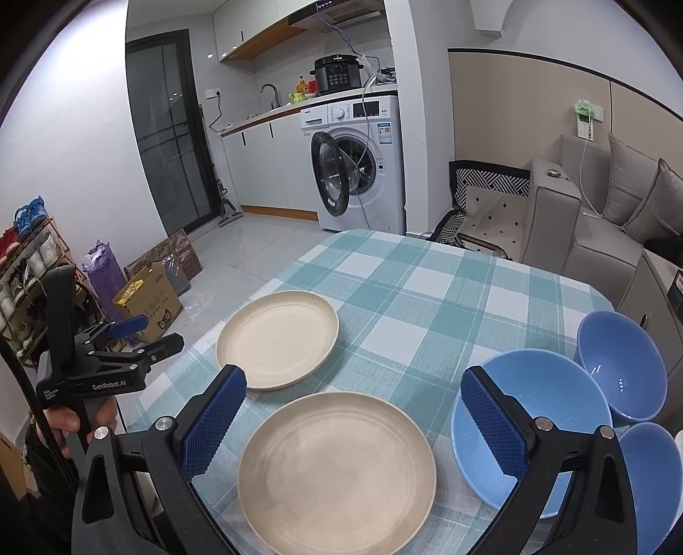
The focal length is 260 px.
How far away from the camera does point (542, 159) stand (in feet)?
3.534

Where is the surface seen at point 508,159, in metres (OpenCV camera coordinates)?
(0.960, -0.852, 1.260)

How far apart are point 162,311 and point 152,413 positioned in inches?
42.35

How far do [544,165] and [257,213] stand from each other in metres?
2.337

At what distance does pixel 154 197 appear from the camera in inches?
65.61

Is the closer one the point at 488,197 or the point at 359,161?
the point at 359,161

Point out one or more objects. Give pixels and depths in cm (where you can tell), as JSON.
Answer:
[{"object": "grey sofa", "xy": [598, 205]}, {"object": "washing machine", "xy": [363, 162], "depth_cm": 126.5}, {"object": "shoe rack", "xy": [26, 264]}, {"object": "single cream plate", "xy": [278, 340], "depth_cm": 39.3}, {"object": "cardboard box", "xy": [150, 299], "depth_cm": 101.5}]

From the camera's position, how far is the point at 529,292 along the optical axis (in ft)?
1.332

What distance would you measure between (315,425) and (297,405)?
0.031m

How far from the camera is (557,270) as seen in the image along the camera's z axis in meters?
0.805

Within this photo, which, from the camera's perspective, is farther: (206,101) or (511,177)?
(206,101)

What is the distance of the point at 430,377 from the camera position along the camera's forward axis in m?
0.315

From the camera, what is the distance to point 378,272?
512mm

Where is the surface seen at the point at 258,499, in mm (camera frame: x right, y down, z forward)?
(-101, 215, 200)

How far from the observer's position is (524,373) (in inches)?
8.74

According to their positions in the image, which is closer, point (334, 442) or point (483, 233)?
point (334, 442)

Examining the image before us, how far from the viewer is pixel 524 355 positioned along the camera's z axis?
0.719ft

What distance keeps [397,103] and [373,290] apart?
1.075m
